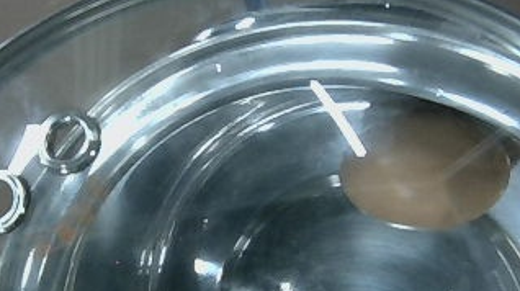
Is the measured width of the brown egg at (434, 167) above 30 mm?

Yes

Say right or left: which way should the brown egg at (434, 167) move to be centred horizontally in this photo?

Left

